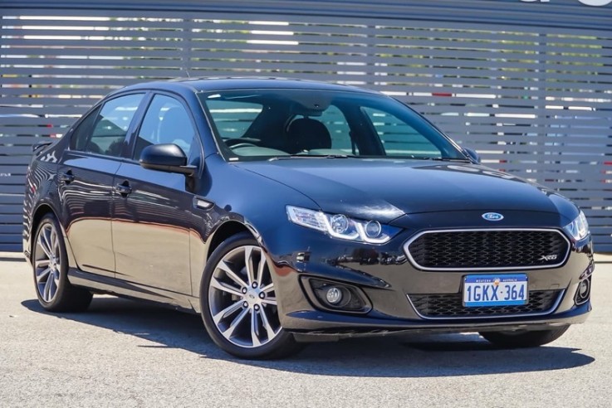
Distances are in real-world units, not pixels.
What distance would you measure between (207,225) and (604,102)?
42.6ft

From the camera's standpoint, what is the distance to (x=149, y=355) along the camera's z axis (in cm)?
908

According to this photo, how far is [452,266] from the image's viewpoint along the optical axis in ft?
27.5

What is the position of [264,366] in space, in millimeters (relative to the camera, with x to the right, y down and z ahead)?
(-203, 797, 8510)

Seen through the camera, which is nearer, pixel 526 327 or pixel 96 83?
pixel 526 327

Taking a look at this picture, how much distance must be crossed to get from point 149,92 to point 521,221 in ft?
10.7

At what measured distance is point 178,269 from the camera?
9605mm

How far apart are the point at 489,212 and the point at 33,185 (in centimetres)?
472

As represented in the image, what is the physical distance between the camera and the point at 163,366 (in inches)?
336

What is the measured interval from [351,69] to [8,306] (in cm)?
860

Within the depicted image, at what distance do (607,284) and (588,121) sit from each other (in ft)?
19.7

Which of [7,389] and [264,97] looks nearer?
[7,389]

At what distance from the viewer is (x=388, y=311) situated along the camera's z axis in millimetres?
8359

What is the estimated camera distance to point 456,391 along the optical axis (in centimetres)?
776

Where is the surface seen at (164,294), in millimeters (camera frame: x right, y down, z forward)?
(-799, 515, 9862)

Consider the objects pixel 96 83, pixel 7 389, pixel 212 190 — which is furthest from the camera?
pixel 96 83

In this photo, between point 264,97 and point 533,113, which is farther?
point 533,113

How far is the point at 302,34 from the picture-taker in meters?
19.8

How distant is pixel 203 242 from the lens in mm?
9232

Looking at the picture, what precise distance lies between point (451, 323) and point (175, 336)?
7.39 feet

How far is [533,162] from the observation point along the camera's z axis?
21.0m

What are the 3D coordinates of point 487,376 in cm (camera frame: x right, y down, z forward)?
(87, 82, 834)

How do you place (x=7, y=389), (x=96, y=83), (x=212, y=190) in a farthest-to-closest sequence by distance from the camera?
(x=96, y=83) > (x=212, y=190) > (x=7, y=389)
